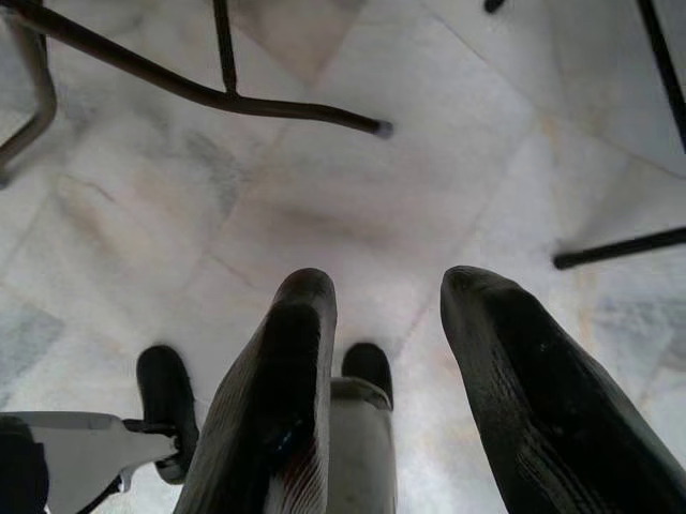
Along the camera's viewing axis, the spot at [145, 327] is 65.6 centimetres out.
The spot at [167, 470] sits 60.7 centimetres from the camera.
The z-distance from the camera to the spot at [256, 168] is 67.5 centimetres.
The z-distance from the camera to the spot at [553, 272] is 63.4 centimetres.
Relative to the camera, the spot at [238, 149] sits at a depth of 68.1 centimetres.
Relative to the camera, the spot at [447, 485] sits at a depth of 60.3 centimetres.
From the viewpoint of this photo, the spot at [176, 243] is 66.9 centimetres away.
